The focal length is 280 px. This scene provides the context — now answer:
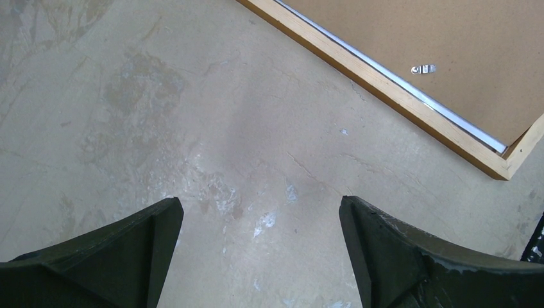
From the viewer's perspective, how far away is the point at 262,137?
0.30 metres

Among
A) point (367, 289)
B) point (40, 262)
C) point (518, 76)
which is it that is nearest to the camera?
point (40, 262)

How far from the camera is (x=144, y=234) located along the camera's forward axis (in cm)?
10.7

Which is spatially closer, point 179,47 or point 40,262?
point 40,262

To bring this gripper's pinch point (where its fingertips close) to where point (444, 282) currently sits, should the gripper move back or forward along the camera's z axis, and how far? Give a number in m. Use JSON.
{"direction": "back", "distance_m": 0.084}

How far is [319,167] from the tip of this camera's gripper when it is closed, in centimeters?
15.9

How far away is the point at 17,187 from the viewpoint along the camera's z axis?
31.1 cm

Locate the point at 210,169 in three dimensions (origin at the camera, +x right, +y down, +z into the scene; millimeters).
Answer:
(-71, 14, 302)

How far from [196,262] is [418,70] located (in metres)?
0.32

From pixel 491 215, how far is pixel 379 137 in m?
0.14

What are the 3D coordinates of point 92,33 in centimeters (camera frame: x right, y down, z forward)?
(-20.6, -13.8, 30.7)

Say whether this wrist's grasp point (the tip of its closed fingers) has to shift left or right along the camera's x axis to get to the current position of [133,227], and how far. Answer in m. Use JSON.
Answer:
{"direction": "left", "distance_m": 0.044}

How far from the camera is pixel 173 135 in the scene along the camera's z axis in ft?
0.99

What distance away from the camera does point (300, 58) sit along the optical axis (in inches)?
11.70

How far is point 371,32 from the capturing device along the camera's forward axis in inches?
11.53

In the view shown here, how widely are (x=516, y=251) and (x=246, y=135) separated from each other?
313mm

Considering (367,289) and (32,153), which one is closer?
(367,289)

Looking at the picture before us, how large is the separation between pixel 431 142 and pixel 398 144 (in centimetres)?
3.5

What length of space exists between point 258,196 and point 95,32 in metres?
0.26

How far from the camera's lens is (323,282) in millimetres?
297

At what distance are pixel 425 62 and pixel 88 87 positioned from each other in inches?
14.59

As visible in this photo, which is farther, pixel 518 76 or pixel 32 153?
pixel 32 153

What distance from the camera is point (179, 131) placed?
0.993ft

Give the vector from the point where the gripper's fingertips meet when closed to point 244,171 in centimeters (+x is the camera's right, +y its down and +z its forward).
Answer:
(-2.7, -0.9, 15.2)

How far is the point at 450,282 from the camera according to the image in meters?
0.06

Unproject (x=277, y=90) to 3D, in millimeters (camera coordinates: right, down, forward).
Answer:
(2, -71, 298)

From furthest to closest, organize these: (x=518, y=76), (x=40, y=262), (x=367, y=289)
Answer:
(x=518, y=76)
(x=367, y=289)
(x=40, y=262)
